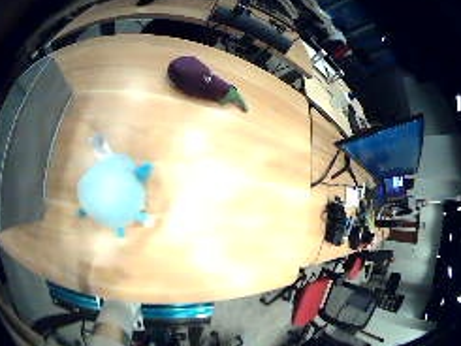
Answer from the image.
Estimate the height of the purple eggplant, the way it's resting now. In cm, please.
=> 6.8 cm.
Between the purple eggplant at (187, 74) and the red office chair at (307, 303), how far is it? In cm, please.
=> 151.1 cm.
